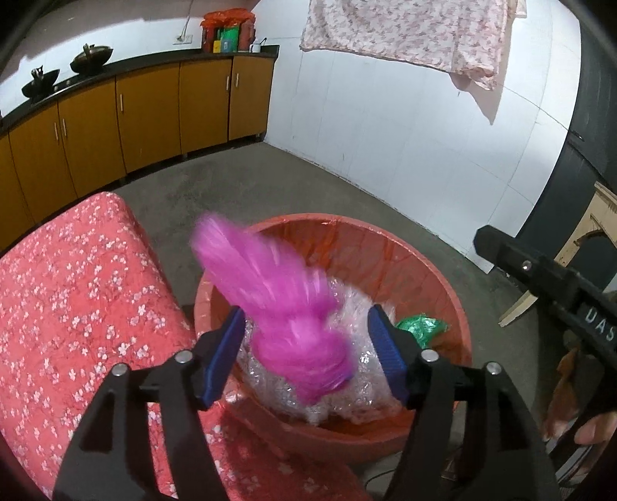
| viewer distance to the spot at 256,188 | 129.3 cm |
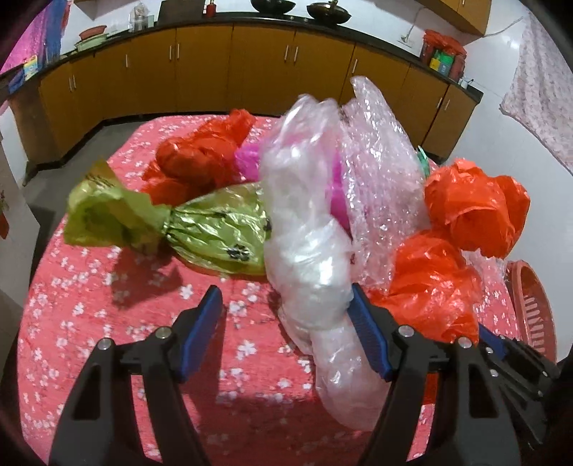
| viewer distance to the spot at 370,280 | 12.4 cm |
